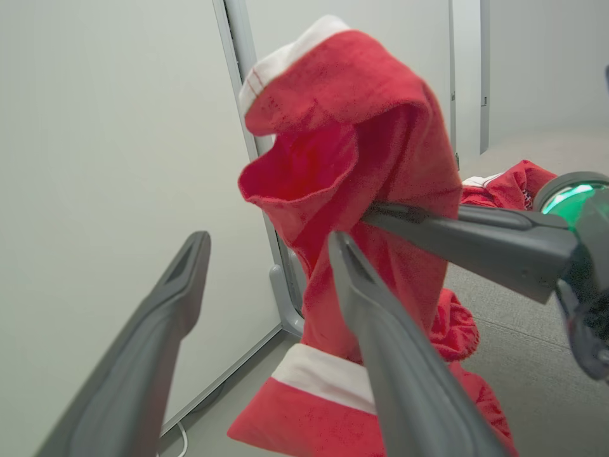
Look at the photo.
larger camera distance the spot at pixel x=76, y=357 or the spot at pixel x=394, y=240 = The spot at pixel x=76, y=357
estimated depth of the spot at pixel x=437, y=49 = 127 centimeters
far object the spot at pixel x=517, y=114 vs the spot at pixel x=4, y=106 = The spot at pixel x=517, y=114
nearer the camera, the spot at pixel x=583, y=98 or the spot at pixel x=510, y=400 = The spot at pixel x=510, y=400
Euclidean distance the spot at pixel x=583, y=98 to the spot at pixel x=4, y=106 = 164 centimeters
